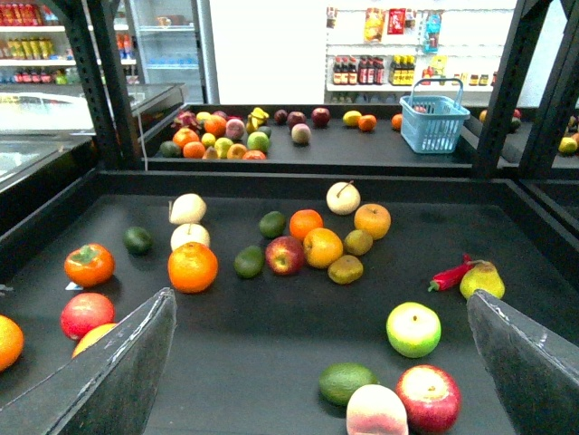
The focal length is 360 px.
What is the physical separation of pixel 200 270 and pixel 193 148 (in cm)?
72.2

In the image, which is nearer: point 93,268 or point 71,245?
point 93,268

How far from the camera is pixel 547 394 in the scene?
7.3 centimetres

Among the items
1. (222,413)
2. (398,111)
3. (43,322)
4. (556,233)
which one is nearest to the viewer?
(222,413)

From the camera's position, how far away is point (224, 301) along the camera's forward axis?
69.4 centimetres

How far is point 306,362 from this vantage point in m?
0.576

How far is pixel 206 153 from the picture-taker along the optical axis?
1.289 m

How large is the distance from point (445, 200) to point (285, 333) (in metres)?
0.660

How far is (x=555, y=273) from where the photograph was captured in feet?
2.506

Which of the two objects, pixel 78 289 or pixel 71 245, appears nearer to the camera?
pixel 78 289

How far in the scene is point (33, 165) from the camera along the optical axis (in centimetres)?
88.1

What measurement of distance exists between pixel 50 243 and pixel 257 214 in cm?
51.1

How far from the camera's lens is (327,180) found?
1.028 metres

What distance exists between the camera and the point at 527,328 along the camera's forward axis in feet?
0.262

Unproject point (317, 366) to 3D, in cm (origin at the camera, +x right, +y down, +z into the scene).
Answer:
(4.4, 22.9, 56.9)

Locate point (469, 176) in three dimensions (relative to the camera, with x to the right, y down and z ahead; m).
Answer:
(0.537, -0.136, 1.069)

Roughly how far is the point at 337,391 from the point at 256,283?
0.977ft
